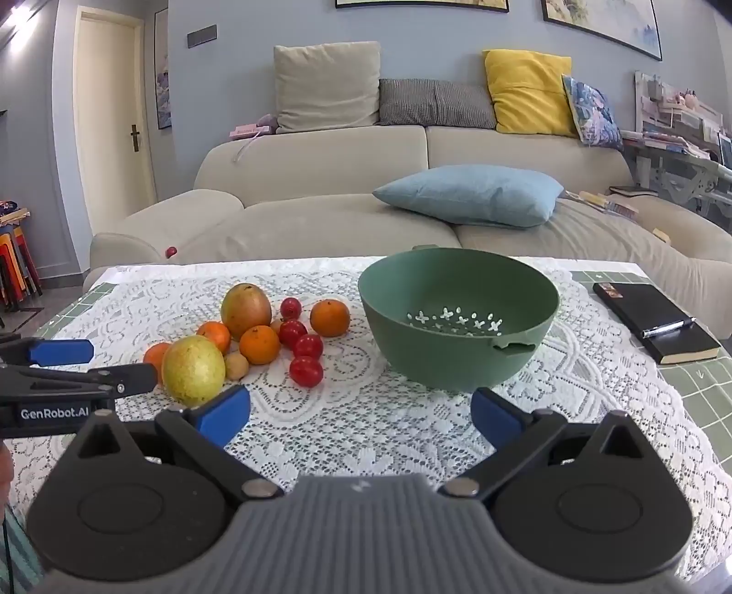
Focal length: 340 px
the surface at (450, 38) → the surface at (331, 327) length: 1484mm
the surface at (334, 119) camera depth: 1249mm
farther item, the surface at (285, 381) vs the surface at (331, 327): the surface at (331, 327)
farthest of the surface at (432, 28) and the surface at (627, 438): the surface at (432, 28)
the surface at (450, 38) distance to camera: 1126mm
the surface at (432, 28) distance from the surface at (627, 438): 1663mm
